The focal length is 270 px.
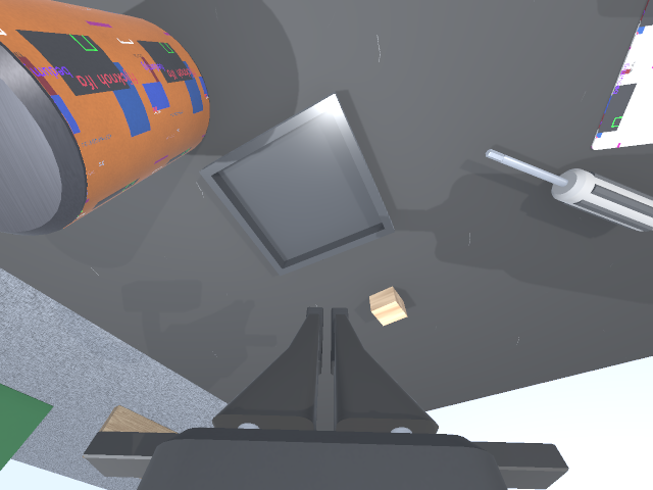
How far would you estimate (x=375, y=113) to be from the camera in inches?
6.70

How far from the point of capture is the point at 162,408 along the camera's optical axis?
77.77 inches

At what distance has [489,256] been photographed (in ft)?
0.745

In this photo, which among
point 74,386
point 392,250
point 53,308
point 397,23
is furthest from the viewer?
point 74,386

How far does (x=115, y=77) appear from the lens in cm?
9.9

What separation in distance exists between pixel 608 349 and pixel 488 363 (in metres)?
0.118

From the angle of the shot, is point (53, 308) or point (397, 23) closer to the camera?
point (397, 23)

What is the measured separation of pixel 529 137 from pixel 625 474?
46.5 centimetres

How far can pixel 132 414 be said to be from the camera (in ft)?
6.571

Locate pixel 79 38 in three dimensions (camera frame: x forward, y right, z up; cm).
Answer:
(9.2, -8.3, 7.0)

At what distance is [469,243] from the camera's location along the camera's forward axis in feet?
0.723

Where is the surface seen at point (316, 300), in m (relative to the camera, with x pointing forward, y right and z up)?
(0.266, -0.009, -0.054)

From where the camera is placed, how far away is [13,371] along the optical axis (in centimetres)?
177.0

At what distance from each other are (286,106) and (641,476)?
1.896 feet

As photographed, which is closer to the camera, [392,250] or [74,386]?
[392,250]

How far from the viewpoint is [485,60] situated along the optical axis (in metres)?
0.152

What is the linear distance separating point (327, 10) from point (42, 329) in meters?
2.154
